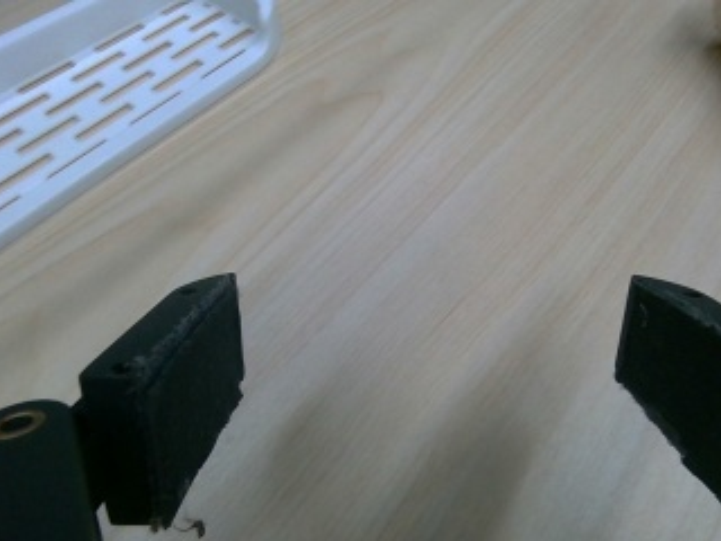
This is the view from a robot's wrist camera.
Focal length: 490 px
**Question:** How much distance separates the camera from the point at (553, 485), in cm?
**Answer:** 11.7 centimetres

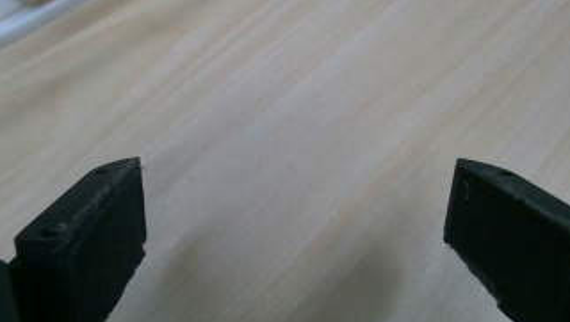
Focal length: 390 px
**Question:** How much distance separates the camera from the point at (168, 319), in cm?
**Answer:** 11.0 centimetres

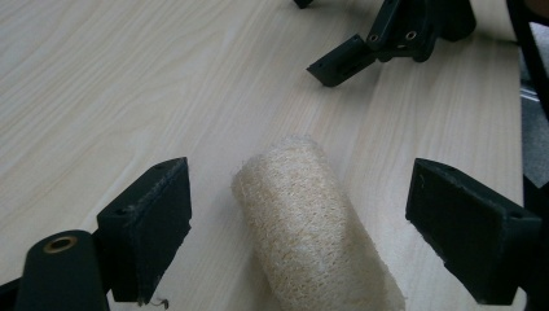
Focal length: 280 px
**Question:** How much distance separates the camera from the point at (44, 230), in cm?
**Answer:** 14.9 centimetres

